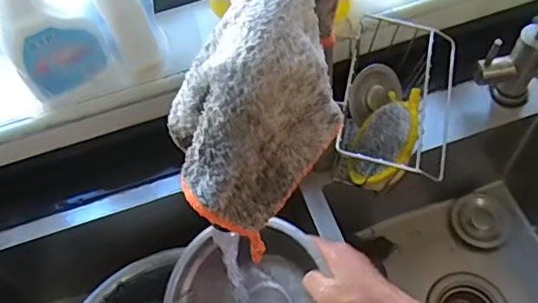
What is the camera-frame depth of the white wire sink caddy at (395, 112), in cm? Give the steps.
Edge pixels: (397, 18), (379, 191)
Actual size parallel to the image plane ≈ 20.2 cm
Size in pixels = √((397 - 379)² + (191 - 18)²) = 174 px
Focal length ≈ 530 px
Distance = focal length × actual size / size in pixels = 530 × 20.2 / 174 = 61.5 cm
